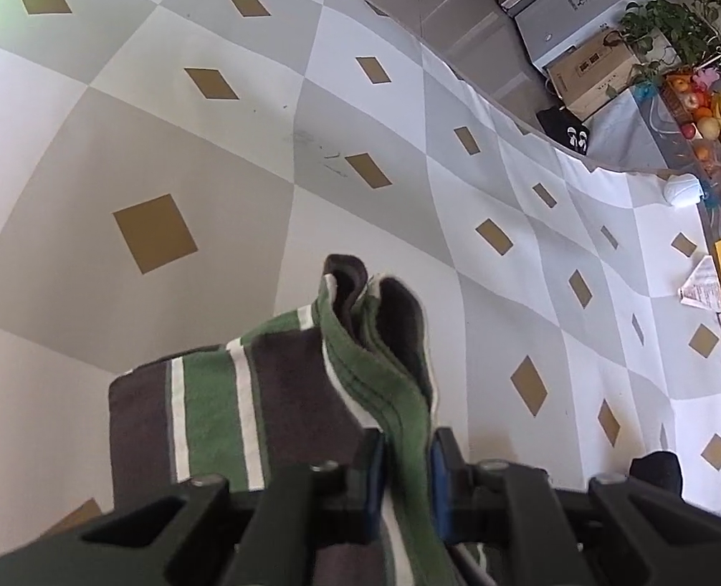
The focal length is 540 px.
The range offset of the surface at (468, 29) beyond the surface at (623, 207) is 43.3 inches.
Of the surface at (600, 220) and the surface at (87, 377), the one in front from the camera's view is the surface at (87, 377).
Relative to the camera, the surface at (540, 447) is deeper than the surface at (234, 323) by 5.0 inches.
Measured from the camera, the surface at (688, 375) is 29.3 inches away.
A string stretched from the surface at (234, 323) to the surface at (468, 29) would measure 82.7 inches.
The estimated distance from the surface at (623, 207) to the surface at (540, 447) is 25.8 inches.
